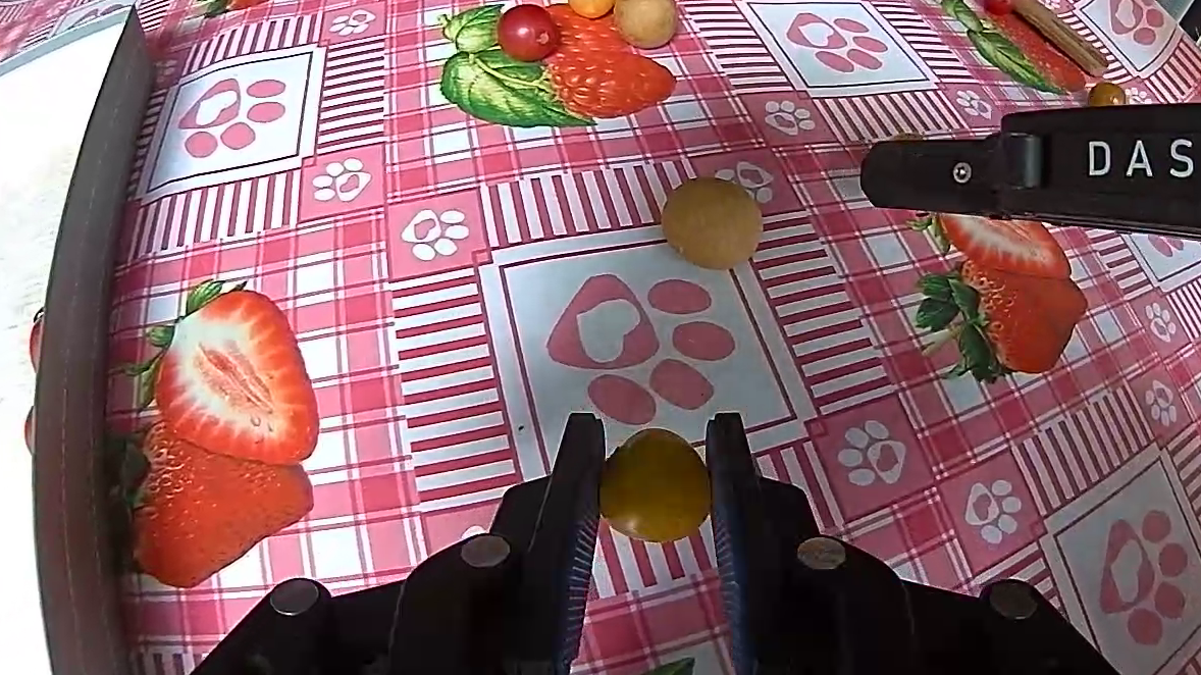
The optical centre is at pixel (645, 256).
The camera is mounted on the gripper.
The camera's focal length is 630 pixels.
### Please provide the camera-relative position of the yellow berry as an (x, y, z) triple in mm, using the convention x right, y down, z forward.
(0, 39, 110)

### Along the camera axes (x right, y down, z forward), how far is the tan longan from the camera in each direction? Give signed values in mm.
(15, -13, 167)

